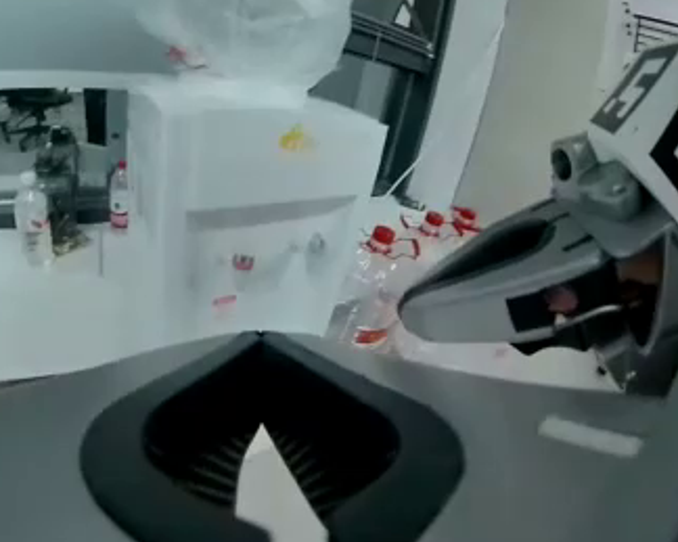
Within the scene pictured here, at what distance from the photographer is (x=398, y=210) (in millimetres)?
1498

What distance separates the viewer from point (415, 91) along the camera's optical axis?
1.387m

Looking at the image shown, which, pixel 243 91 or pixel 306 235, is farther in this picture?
pixel 306 235

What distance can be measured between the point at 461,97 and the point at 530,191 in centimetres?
49.7

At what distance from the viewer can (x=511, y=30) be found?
39.71 inches

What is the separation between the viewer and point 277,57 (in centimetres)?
30.8

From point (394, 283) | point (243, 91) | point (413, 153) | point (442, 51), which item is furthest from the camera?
point (413, 153)

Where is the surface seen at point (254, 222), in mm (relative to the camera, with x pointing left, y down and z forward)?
(99, -55, 362)

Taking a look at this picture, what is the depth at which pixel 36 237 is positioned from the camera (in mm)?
500

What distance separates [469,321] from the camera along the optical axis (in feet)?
0.498

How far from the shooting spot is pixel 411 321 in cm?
17.3

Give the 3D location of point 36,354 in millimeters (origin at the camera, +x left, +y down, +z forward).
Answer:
(560, 206, 456)

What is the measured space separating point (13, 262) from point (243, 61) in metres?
0.726

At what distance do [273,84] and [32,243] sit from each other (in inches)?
25.71

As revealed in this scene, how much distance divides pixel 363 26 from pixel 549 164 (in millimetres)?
871

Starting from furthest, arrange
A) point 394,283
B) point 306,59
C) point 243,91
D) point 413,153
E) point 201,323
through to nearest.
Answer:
point 413,153, point 394,283, point 201,323, point 306,59, point 243,91

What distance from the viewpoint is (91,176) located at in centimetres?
80.4

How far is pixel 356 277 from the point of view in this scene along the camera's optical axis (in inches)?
38.63

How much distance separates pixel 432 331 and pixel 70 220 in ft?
2.857

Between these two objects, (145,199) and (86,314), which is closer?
(145,199)

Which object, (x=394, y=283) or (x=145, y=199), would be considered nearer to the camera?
(x=145, y=199)

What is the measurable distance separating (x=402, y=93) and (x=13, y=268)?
1679 millimetres

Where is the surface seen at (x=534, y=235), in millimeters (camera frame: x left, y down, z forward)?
(-115, -16, 180)
